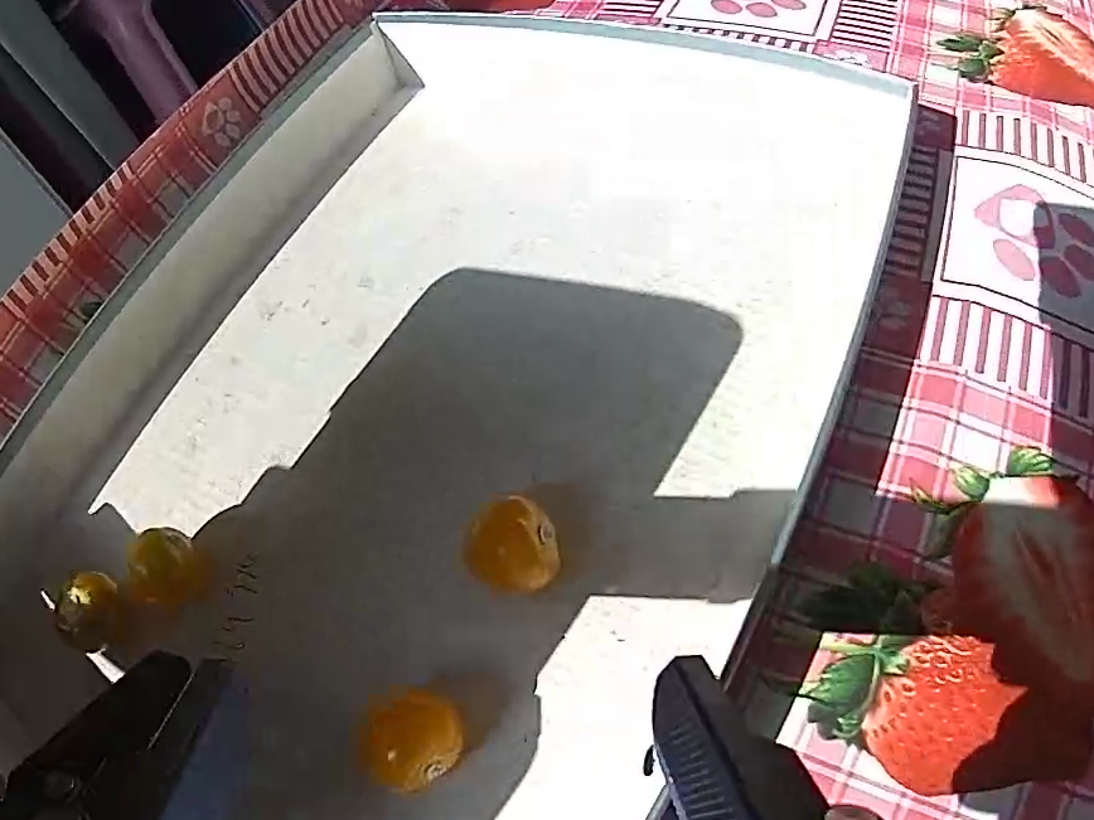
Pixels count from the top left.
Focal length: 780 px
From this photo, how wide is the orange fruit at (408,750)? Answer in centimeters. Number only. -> 2.3
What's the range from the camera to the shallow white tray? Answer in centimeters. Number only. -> 21.6
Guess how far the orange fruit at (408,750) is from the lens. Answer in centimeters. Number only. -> 14.9
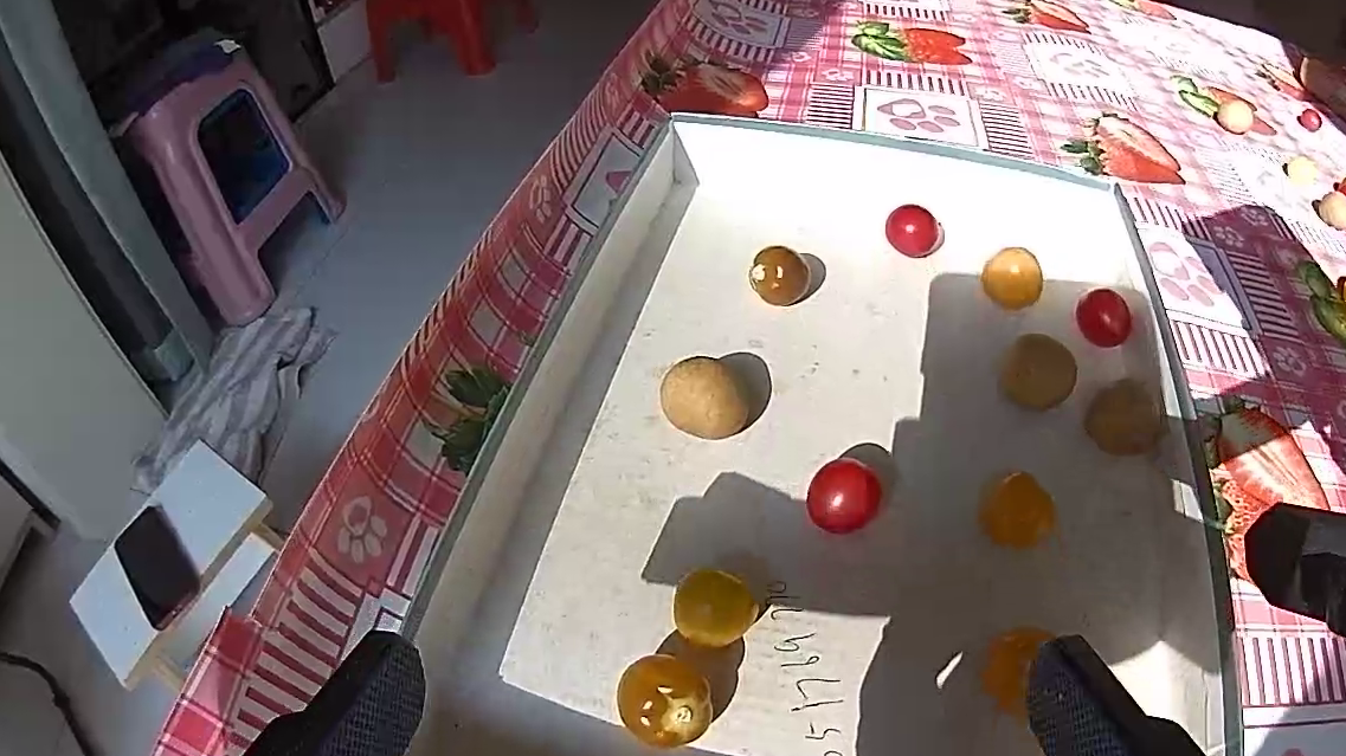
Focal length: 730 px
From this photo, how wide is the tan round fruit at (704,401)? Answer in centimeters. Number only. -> 2.6
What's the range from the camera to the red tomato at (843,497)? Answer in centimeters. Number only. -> 19.8
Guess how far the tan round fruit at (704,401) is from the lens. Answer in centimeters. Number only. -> 21.6
